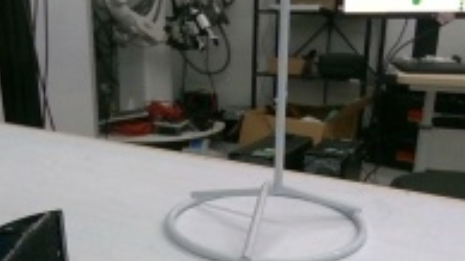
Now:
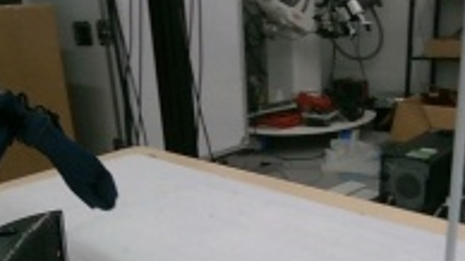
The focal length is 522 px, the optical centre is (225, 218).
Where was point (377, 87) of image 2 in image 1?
[226, 101]
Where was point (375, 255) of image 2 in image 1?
[216, 184]
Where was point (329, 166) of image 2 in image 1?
hidden
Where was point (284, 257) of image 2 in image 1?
[128, 188]
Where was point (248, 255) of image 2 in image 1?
[92, 187]
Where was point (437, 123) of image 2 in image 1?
hidden
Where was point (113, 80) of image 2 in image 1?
out of view
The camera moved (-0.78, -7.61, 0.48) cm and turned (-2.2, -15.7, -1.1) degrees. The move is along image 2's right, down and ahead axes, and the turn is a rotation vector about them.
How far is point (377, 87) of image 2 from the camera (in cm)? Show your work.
Match in image 1: (226, 101)
Lens distortion: small
With the camera's turn undone = (226, 101) rotated by (2.2, 15.7, 1.1) degrees = (376, 76)
Shift in y = 76 - 87 = -11 px
Pixels from centre = 76 - 218 = -142 px
Depth = (focal length * move down - pixels from centre * move ahead) / shift = (522 * (-7.61) - (-142) * 0.48) / (-11) = (-3972.42 - (-68.16)) / (-11) = -3904.26 / (-11) = 354.9 cm
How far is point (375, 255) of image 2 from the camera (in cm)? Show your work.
Match in image 1: (216, 184)
Lens distortion: small
With the camera's turn undone = (216, 184) rotated by (2.2, 15.7, 1.1) degrees = (363, 163)
Shift in y = 163 - 255 = -92 px
Pixels from centre = 163 - 218 = -55 px
Depth = (focal length * move down - pixels from centre * move ahead) / shift = (522 * (-7.61) - (-55) * 0.48) / (-92) = (-3972.42 - (-26.4)) / (-92) = -3946.02 / (-92) = 42.9 cm
